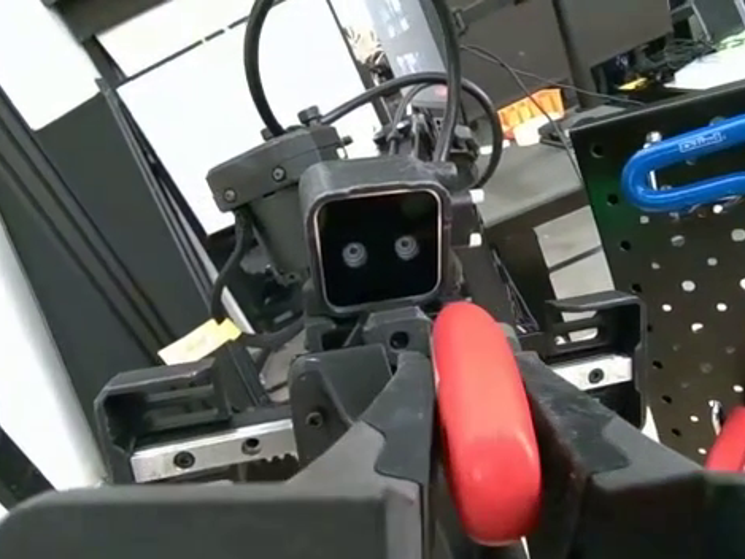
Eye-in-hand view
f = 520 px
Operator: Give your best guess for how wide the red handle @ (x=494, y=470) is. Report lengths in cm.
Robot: 1.3 cm
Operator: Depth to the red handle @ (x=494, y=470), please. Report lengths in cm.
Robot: 6.9 cm
